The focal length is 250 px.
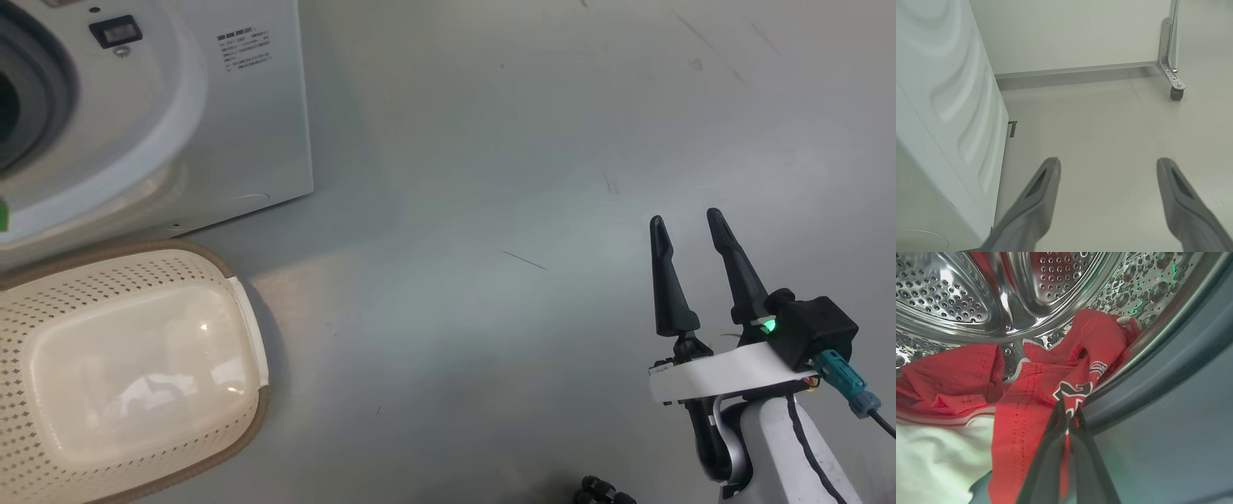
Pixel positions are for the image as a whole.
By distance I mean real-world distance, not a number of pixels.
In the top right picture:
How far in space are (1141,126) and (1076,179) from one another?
305 millimetres

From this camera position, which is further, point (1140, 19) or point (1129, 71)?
point (1129, 71)

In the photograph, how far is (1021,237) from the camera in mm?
72

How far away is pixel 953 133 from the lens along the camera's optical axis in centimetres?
45.2

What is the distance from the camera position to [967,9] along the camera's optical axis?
65.8 cm

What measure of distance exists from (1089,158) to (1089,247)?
0.911 ft

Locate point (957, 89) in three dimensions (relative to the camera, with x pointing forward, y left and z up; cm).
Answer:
(51.6, 20.4, 6.8)

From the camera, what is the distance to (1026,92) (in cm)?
108.0

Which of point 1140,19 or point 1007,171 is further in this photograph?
point 1140,19

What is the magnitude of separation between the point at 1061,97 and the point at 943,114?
0.614 meters

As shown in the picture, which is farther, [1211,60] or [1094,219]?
[1211,60]

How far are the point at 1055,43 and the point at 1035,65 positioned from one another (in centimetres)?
11.4

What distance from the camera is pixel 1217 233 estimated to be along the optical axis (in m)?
0.067

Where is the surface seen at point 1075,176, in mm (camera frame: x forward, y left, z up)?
(667, -25, -136)

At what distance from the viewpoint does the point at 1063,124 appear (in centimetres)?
86.5

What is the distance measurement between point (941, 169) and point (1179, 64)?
3.695ft

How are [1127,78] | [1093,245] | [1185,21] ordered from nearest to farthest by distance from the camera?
[1093,245] → [1127,78] → [1185,21]

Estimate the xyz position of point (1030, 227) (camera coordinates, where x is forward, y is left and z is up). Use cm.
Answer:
(7.7, 1.1, -3.2)

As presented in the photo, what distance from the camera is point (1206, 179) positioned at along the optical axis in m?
0.594

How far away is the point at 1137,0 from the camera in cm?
85.8

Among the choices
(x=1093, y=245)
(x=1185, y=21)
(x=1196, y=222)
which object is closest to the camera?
(x=1196, y=222)

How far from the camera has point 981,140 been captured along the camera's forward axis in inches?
22.79
